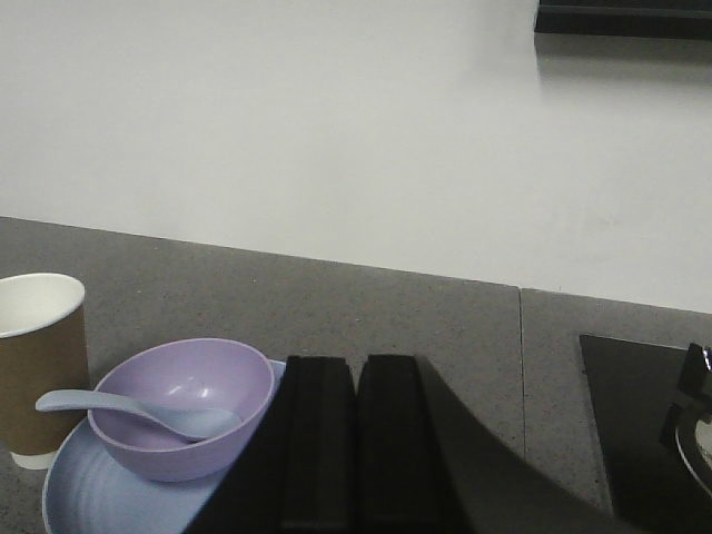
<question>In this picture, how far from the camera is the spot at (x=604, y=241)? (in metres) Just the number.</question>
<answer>0.661</answer>
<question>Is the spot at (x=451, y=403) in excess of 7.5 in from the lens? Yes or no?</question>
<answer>No.</answer>
